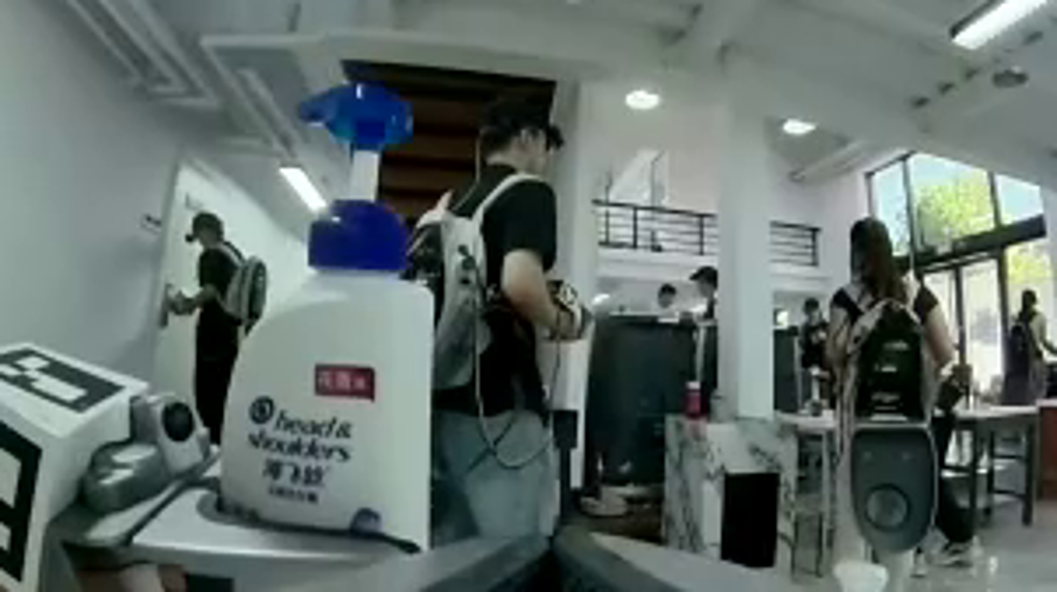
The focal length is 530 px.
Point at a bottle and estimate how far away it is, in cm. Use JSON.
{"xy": [330, 380], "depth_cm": 16.4}
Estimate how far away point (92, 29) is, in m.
2.036
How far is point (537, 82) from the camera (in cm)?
326.6
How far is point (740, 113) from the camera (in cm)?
294.3
